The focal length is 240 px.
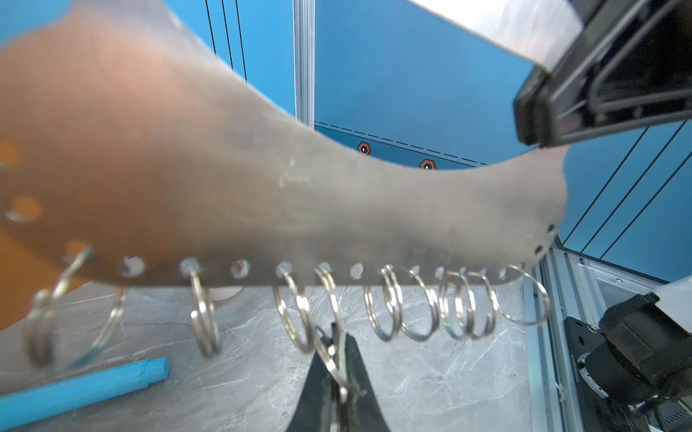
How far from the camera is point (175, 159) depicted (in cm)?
4.8

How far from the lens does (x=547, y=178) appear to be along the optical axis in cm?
8.1

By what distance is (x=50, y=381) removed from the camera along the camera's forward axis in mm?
318

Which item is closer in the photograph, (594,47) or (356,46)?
(594,47)

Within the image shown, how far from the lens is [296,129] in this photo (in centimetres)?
5.3

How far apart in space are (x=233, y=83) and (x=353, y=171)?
3.1cm

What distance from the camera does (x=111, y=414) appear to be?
11.63 inches

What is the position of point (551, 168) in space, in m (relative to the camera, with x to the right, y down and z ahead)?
(0.071, -0.014, 0.080)

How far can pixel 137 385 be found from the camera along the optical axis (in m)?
0.31

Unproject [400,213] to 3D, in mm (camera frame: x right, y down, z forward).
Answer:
(18, 0, 68)

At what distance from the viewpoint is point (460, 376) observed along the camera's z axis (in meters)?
0.35

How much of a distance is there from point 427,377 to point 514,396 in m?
0.12

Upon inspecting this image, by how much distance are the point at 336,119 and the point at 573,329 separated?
0.71m

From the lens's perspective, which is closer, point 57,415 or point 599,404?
point 57,415

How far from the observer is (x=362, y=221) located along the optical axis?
6.5 centimetres

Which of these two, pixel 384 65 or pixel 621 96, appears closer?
pixel 621 96

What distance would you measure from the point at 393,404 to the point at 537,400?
207 mm

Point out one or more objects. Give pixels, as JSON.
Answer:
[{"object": "keyring", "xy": [305, 315]}]
